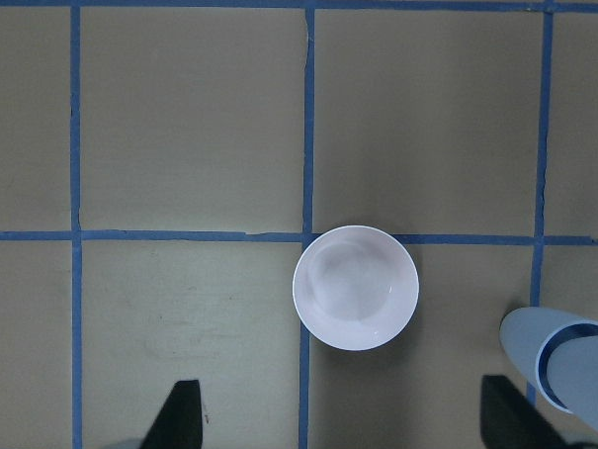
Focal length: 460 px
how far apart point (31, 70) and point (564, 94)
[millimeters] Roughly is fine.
543 mm
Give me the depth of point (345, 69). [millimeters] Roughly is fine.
466 mm
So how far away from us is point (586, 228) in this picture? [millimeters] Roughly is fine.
473 mm
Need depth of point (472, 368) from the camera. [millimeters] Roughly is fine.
486 mm
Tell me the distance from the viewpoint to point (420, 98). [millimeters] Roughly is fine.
467 mm
